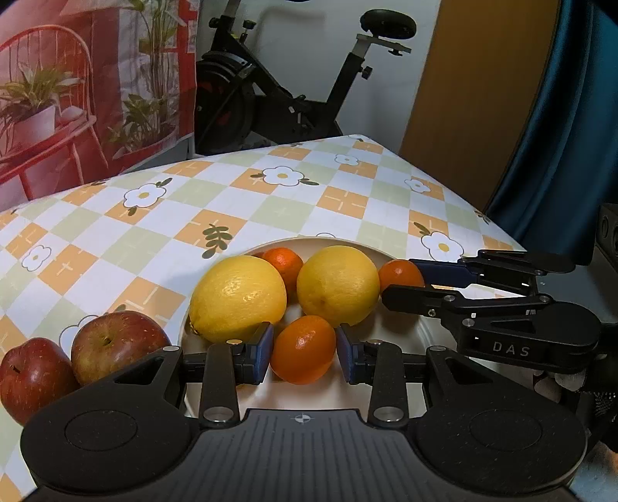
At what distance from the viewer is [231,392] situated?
0.233 ft

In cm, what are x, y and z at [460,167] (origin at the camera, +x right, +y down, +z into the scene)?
(44.0, -26.5, 69.7)

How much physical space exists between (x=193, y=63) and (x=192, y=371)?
4.113ft

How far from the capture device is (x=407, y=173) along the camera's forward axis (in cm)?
43.5

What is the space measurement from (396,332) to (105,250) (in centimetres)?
27.9

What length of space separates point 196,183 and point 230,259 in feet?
0.684

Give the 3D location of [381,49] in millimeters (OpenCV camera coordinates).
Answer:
(345, -937, 989)

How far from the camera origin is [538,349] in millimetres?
100

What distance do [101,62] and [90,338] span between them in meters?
0.915

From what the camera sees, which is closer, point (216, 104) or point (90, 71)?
point (90, 71)

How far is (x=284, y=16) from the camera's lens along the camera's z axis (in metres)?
1.009

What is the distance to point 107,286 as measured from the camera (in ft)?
0.693

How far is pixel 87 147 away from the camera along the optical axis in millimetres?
662

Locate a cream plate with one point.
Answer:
(402, 340)

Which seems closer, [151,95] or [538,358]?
[538,358]

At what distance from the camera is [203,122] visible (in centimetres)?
118.9

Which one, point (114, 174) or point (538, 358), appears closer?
point (538, 358)

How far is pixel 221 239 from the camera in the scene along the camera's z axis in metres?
0.270
